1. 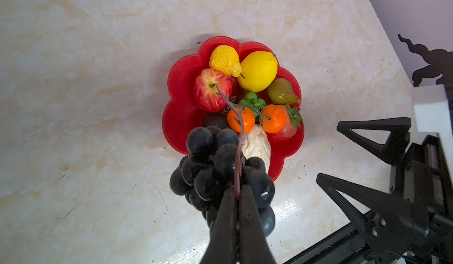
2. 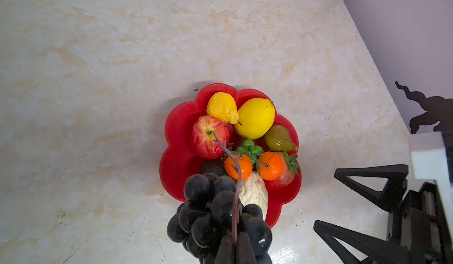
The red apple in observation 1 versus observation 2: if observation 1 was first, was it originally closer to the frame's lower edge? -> no
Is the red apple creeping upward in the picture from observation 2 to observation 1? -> yes
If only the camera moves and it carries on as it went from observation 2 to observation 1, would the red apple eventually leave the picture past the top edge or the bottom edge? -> the top edge
